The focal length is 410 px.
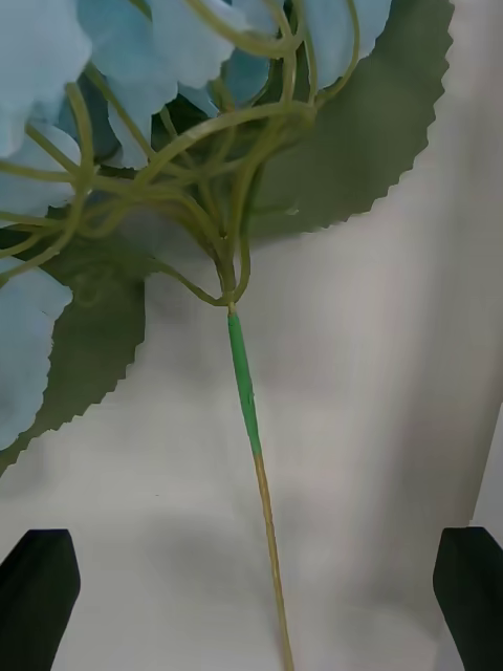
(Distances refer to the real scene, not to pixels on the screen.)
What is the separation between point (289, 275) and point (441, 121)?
2.57 inches

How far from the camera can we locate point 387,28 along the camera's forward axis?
0.118 meters

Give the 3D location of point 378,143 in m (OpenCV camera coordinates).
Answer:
(0.040, -0.059, 0.124)

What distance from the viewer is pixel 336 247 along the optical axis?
13.1 cm

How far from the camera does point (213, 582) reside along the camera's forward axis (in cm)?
15.2

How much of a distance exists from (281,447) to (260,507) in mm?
24

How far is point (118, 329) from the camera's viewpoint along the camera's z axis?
0.134 m

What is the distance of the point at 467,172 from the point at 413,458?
0.096m

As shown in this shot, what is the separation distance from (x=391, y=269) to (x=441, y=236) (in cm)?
1.9

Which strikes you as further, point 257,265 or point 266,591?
point 266,591

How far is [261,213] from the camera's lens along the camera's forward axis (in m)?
0.128

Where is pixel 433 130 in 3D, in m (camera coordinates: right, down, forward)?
(0.057, -0.063, 0.125)

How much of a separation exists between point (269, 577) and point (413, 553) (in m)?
0.054

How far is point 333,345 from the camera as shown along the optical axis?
0.136 meters

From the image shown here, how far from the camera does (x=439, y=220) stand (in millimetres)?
129

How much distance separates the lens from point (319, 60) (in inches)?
4.40

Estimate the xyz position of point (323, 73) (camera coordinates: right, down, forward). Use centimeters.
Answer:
(2.1, -7.3, 11.3)

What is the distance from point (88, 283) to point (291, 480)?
95mm

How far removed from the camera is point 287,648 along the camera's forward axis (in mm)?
157
